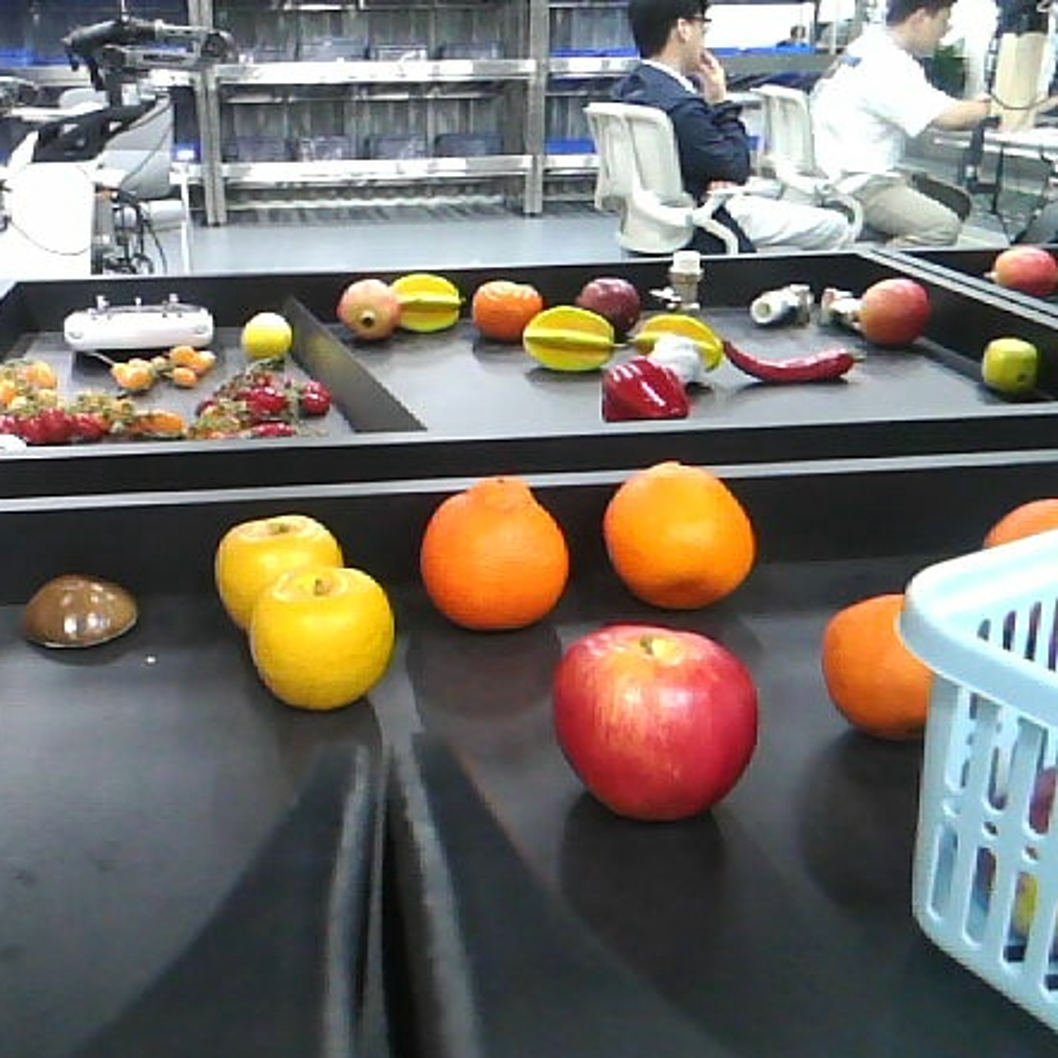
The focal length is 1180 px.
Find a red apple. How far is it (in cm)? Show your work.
Pixel: (655, 705)
Endpoints: (555, 722), (755, 722)
Size in the image = 755 - 555 = 200 px
Actual size: about 9.4 cm
Distance = focal length * actual size / size in the image = 1180 * 9.4 / 200 = 55.5 cm
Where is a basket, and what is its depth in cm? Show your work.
Pixel: (1042, 865)
Endpoints: (1036, 538), (1036, 1016)
Size in the image = 1016 - 538 = 478 px
Actual size: about 18.8 cm
Distance = focal length * actual size / size in the image = 1180 * 18.8 / 478 = 46.4 cm
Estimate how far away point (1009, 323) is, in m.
1.311
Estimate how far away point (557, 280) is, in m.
1.588
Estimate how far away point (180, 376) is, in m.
1.328
